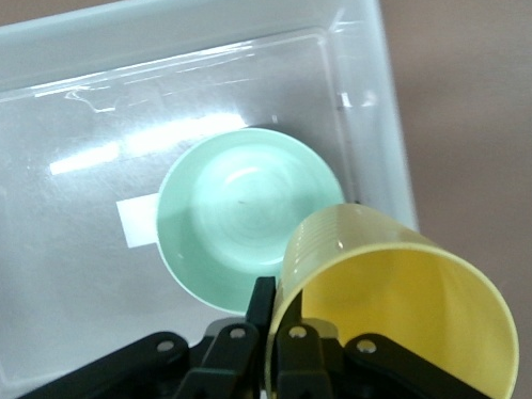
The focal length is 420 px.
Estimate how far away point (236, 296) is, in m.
0.292
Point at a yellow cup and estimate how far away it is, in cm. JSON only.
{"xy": [407, 306], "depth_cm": 18.5}
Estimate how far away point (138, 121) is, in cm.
29.5
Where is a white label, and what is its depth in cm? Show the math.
Location: (135, 222)
Endpoints: (136, 197), (146, 244)
Apparent size = sqrt((146 - 136)^2 + (244 - 197)^2) = 48 px
Actual size: about 3.6 cm
Distance = focal length * actual size / apparent size = 420 * 3.6 / 48 = 31.5 cm
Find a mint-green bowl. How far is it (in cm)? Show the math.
Location: (237, 210)
Endpoints: (175, 278), (296, 140)
Apparent size = sqrt((296 - 175)^2 + (278 - 140)^2) = 184 px
Actual size: about 12.4 cm
Distance = focal length * actual size / apparent size = 420 * 12.4 / 184 = 28.3 cm
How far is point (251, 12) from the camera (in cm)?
23.4
